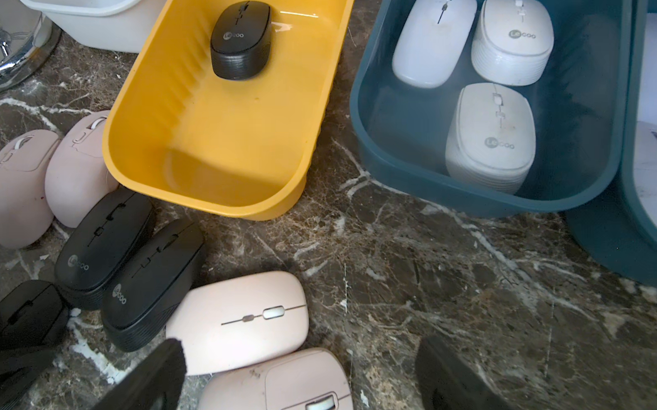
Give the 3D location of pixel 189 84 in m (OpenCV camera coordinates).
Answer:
(-0.141, -0.115, 0.267)

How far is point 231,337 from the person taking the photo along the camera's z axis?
0.637 feet

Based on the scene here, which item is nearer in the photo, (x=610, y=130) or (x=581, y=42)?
(x=610, y=130)

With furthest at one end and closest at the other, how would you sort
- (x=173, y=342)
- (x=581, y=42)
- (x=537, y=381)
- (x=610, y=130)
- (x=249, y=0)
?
(x=249, y=0) → (x=581, y=42) → (x=537, y=381) → (x=610, y=130) → (x=173, y=342)

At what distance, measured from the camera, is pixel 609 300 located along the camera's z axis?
224 mm

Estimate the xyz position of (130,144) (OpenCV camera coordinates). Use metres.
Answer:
(-0.163, -0.046, 0.213)

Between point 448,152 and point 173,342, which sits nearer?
point 173,342

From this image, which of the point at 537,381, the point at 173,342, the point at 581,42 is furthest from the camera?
the point at 581,42

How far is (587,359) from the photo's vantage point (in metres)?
0.214

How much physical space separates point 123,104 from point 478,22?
0.326 m

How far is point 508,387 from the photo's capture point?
20.9 cm

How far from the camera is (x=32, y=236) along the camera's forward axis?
0.760ft

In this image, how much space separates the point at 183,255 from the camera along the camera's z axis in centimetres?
20.2

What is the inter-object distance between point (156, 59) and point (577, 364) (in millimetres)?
386

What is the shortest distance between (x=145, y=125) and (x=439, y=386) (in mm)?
264

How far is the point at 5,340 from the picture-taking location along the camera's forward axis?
0.187 meters

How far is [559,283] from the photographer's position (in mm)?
227

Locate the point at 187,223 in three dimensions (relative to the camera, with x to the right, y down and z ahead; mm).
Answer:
(-118, 14, 223)

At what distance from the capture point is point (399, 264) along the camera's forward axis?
0.232 metres

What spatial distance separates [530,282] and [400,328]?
0.102 metres

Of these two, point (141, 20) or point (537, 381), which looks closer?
point (537, 381)

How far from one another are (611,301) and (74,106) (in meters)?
0.515

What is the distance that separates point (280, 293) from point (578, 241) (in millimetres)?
220
